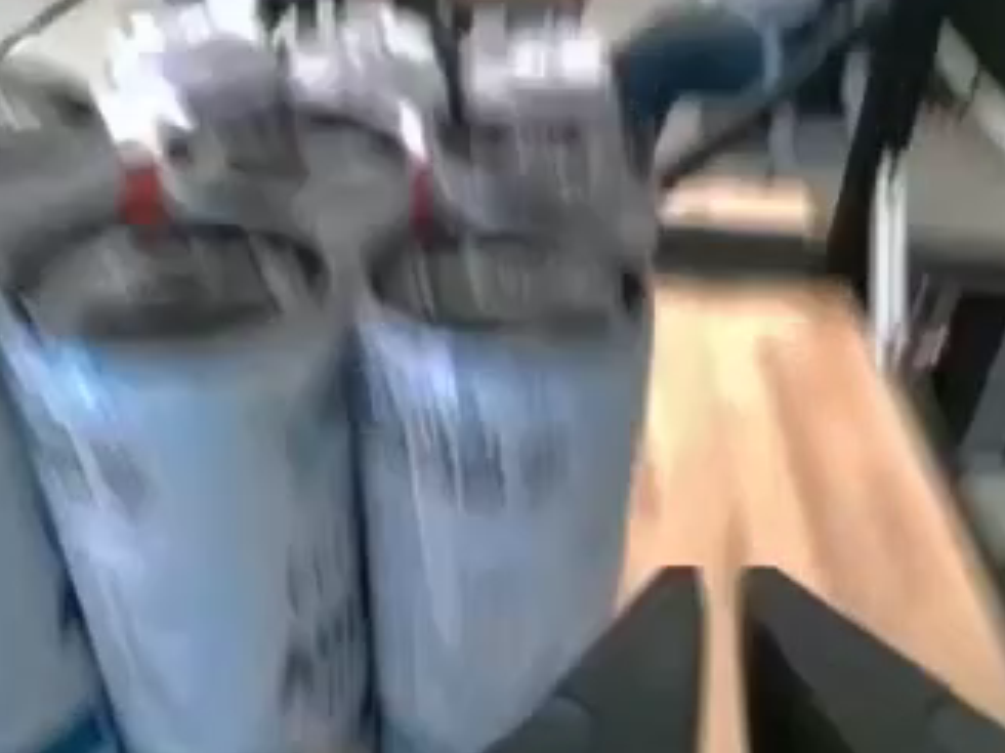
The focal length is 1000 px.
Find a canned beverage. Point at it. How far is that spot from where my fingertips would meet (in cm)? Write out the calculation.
Where the fingertips would meet: at (728, 615), depth ≈ 11.0 cm
Canned beverage: at (176, 336), depth ≈ 16.2 cm
Ahead = object depth - fingertip depth = 16.2 - 11.0 = 5.2 cm
Right of the fingertips ≈ -8.5 cm
Down from the fingertips ≈ -3.6 cm
Straight-line distance = sqrt(ahead^2 + right^2 + down^2) = sqrt(5.2^2 + (-8.5)^2 + (-3.6)^2) = 10.6 cm
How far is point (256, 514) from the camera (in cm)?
17.9
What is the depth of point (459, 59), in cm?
39.9
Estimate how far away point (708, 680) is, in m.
0.498
